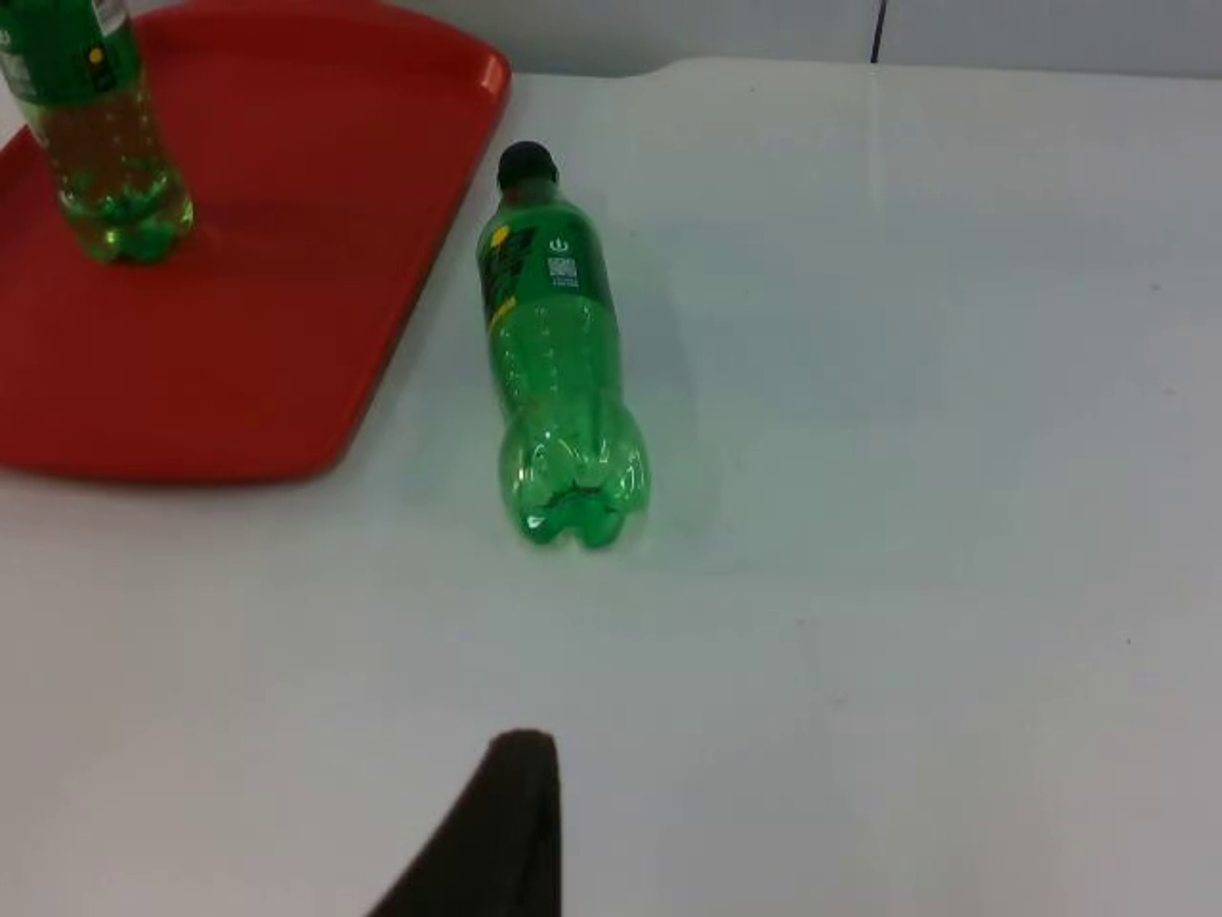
<question>If the tray @ (329, 125) were nudged toward the picture's centre line, which way would it travel, left or right? Return JSON.</question>
<answer>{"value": "right"}</answer>
<question>In an upside-down mirrored copy of this picture, flipped only top to bottom, which half holds the part of the tray @ (329, 125): right or left? Return JSON.</question>
<answer>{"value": "left"}</answer>
